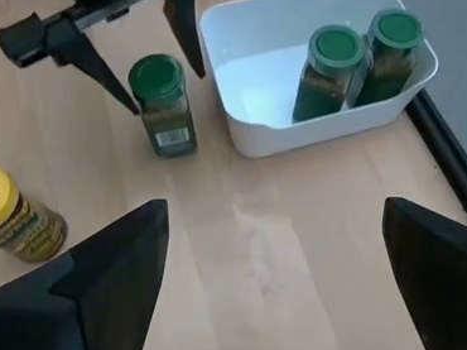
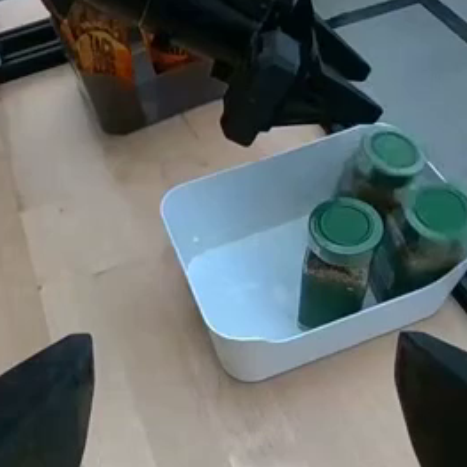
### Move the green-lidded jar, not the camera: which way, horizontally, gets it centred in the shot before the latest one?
right

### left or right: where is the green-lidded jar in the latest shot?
right

